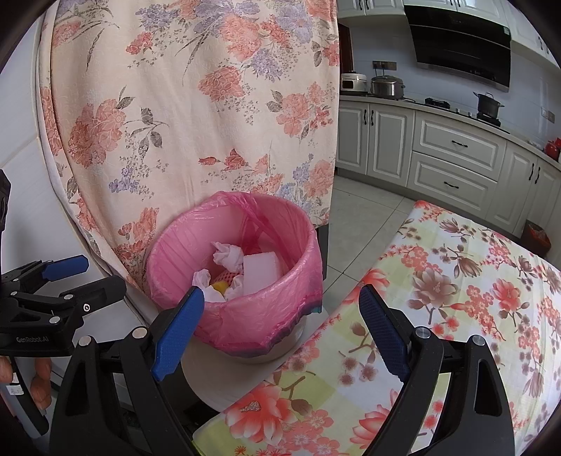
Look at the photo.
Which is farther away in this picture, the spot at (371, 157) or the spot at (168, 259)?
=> spot at (371, 157)
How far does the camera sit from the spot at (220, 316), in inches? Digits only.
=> 7.7
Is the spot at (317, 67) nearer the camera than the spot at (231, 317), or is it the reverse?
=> spot at (231, 317)
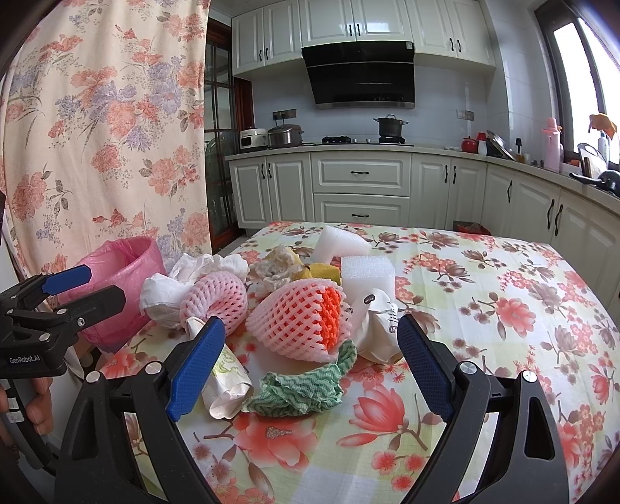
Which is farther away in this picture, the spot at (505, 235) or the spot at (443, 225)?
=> spot at (443, 225)
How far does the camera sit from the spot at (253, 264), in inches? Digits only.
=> 17.3
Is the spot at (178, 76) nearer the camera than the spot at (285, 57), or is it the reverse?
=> spot at (178, 76)
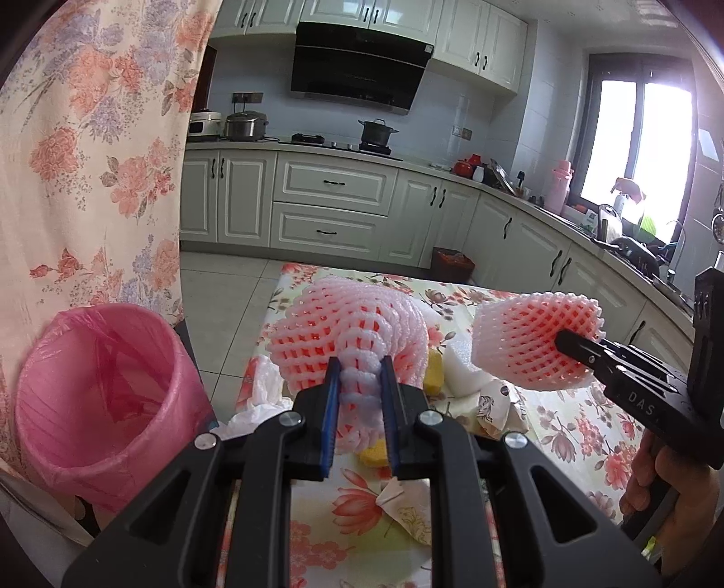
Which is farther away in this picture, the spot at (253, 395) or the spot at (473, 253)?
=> spot at (473, 253)
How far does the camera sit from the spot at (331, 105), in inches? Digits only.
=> 68.2
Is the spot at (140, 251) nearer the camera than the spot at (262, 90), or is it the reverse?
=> spot at (140, 251)
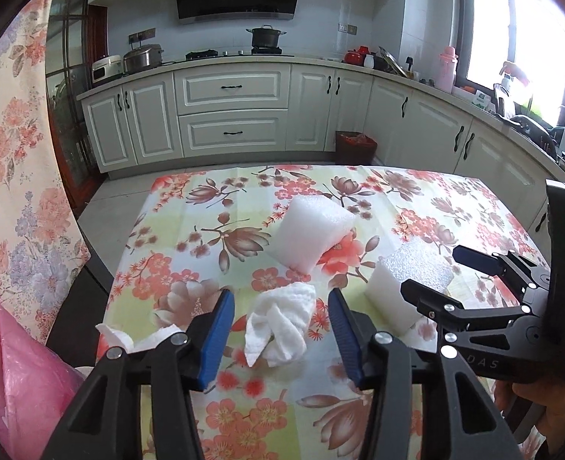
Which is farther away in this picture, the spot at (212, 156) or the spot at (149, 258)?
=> spot at (212, 156)
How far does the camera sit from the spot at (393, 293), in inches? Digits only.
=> 6.9
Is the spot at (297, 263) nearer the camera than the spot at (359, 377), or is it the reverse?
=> spot at (359, 377)
